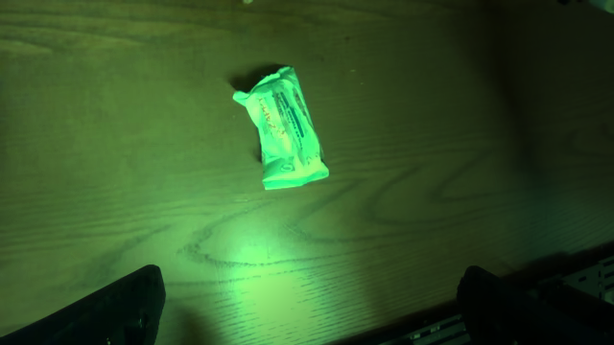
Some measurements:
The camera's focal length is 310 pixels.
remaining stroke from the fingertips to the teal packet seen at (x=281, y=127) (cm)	22.2
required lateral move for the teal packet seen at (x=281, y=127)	left
